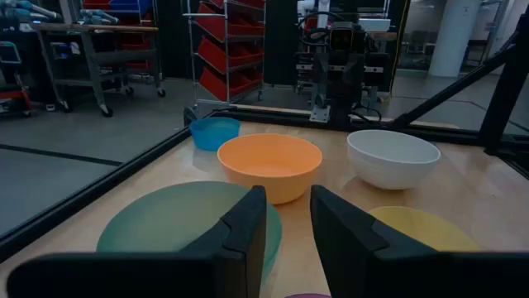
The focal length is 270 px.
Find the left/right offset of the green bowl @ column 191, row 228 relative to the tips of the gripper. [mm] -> Looks like 102 millimeters to the left.
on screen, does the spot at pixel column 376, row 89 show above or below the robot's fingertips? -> In the photo, the spot at pixel column 376, row 89 is above the robot's fingertips.
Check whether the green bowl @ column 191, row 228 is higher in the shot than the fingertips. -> No.
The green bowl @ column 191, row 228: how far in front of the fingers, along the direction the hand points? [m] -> The green bowl @ column 191, row 228: 0.177 meters.
